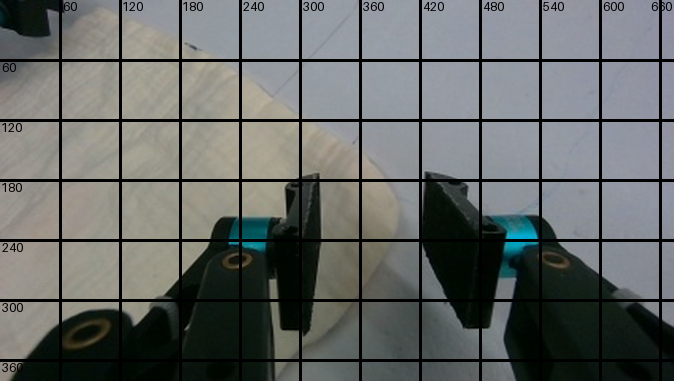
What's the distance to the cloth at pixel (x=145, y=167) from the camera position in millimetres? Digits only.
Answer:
172
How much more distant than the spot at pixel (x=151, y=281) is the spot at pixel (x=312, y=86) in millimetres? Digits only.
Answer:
31
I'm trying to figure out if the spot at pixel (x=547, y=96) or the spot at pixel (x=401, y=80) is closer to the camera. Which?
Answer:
spot at pixel (x=547, y=96)
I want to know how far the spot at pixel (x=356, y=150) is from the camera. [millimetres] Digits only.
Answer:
148
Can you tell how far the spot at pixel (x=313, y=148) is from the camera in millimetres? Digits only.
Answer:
154
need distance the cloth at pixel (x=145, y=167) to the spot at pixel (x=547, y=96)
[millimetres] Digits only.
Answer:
186
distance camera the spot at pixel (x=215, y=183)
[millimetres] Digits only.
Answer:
157
